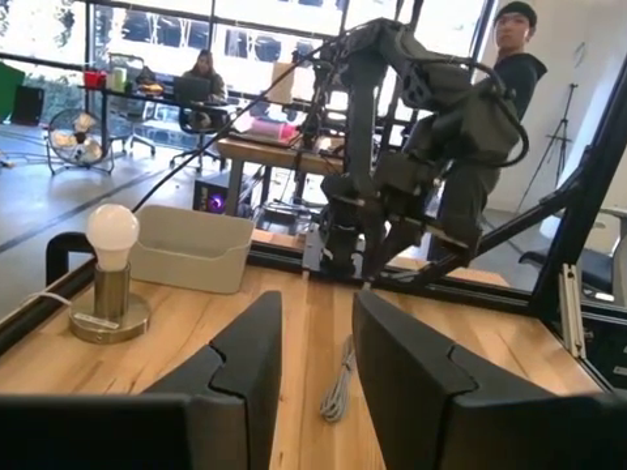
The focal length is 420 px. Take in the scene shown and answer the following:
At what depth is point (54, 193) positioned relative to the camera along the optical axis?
129.64 inches

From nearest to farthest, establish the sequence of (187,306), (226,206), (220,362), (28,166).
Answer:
(220,362)
(187,306)
(226,206)
(28,166)

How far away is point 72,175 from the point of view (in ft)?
12.55

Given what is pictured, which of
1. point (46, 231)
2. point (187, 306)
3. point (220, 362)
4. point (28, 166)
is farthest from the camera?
point (28, 166)

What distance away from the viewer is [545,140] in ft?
15.49

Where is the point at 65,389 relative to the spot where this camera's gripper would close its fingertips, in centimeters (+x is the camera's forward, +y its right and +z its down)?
(28.5, -24.5, 13.2)

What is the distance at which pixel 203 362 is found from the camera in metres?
0.07

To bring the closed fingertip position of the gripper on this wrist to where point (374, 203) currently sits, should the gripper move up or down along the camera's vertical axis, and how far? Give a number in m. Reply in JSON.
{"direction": "up", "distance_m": 0.057}

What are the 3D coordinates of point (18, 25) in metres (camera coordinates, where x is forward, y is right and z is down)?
(4.181, -3.083, -2.198)

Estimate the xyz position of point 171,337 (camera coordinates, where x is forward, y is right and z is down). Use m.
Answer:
(0.507, -0.175, 0.126)

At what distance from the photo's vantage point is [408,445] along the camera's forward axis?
0.240ft

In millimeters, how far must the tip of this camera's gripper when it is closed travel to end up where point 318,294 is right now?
586

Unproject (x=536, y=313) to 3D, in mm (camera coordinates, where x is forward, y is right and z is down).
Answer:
(755, 382, 137)

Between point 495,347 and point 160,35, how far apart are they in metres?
4.62

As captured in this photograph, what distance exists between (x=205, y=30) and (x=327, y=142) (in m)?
2.93

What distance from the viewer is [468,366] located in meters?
0.07

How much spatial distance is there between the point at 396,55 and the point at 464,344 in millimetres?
416

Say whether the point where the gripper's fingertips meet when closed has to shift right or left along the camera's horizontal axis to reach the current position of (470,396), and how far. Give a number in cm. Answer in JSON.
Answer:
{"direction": "right", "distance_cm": 2.0}

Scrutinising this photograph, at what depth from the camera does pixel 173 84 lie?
11.583ft

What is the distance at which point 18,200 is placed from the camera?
303.7cm

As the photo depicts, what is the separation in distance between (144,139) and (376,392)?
4617 millimetres

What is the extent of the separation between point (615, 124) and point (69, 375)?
2.600 feet

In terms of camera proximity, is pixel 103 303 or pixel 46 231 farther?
pixel 46 231

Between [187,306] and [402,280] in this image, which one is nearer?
[187,306]

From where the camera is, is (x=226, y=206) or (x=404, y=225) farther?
(x=226, y=206)

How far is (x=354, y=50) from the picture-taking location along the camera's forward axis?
0.68 meters

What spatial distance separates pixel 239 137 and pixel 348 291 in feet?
5.28
